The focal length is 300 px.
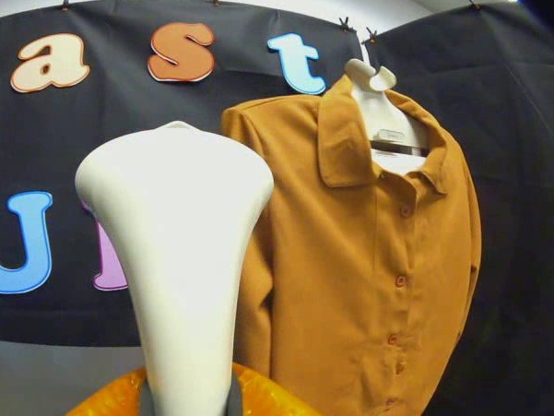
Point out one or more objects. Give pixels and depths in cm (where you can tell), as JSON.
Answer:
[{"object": "grey table", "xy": [2, 390], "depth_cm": 17.6}, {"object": "garment steamer", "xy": [179, 261], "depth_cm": 9.9}, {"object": "brown shirt", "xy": [371, 261], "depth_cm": 33.5}, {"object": "white hanger", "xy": [371, 81]}]

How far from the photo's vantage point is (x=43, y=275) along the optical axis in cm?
56.6

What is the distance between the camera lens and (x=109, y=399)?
78 millimetres

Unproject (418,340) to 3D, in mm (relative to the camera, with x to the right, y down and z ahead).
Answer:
(217, 201, 360)

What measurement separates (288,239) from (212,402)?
0.218 metres

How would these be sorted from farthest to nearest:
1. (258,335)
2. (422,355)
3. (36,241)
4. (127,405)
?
(36,241), (422,355), (258,335), (127,405)

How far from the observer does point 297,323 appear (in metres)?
0.304

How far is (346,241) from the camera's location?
32.4 cm

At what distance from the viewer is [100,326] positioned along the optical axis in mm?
635

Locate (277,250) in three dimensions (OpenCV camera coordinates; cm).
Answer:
(0.1, 4.8, 29.9)

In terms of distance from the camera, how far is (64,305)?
59.0 cm

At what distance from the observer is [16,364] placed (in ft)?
0.774

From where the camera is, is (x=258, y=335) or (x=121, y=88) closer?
(x=258, y=335)

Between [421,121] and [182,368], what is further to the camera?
[421,121]

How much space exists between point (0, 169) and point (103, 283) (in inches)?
17.43

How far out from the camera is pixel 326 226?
1.039 feet

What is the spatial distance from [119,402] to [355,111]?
0.341 m

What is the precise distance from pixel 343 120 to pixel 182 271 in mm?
273
